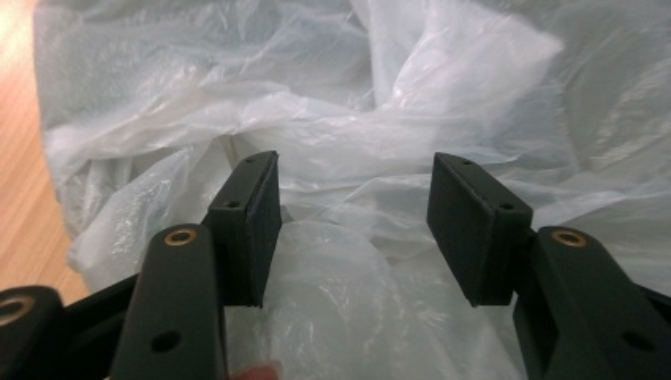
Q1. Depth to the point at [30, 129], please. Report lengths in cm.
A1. It's roughly 30.2 cm from the lens.

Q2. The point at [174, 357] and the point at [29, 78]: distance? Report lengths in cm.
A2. I get 39.1 cm.

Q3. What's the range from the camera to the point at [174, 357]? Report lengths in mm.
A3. Estimated at 49 mm.

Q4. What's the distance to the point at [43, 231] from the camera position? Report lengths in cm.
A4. Roughly 28.2 cm from the viewpoint.

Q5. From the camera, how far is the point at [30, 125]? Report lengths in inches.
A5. 11.9 in or so.

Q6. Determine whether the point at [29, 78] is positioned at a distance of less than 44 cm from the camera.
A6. yes

